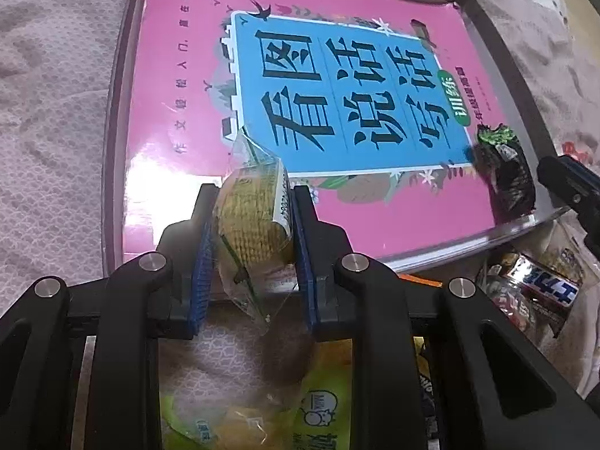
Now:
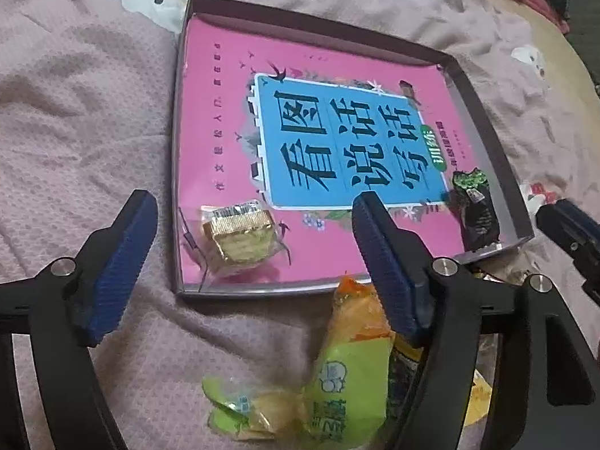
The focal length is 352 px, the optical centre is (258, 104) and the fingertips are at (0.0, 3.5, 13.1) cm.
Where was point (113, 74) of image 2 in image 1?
[59, 22]
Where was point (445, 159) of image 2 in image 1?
[468, 111]
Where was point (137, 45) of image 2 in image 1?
out of view
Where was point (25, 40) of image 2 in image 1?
out of view
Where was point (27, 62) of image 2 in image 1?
out of view
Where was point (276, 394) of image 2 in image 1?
[242, 423]
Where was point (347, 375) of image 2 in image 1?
[338, 406]
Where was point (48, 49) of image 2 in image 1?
out of view
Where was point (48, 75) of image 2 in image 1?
out of view
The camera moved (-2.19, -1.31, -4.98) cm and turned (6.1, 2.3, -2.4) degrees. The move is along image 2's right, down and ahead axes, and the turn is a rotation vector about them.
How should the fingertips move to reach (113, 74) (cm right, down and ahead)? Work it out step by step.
In image 1: (59, 22)
Lens distortion: too large to triangulate
Depth by eye ~ 22.7 cm
Right of the camera ~ -10.0 cm
Down from the camera ~ -2.1 cm
Offset = (right, down, depth) - fingertips = (-10.0, -2.1, 22.7) - (0.0, 3.5, 13.1) = (-10.0, -5.6, 9.6) cm
Would the fingertips close on that exact spot? no
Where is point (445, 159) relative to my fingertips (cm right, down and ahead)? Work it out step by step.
In image 1: (468, 111)
Lens distortion: too large to triangulate
Depth by eye ~ 29.1 cm
Right of the camera ~ 17.4 cm
Down from the camera ~ 5.1 cm
Offset = (right, down, depth) - fingertips = (17.4, 5.1, 29.1) - (0.0, 3.5, 13.1) = (17.4, 1.6, 16.0) cm
Would the fingertips close on that exact spot? no
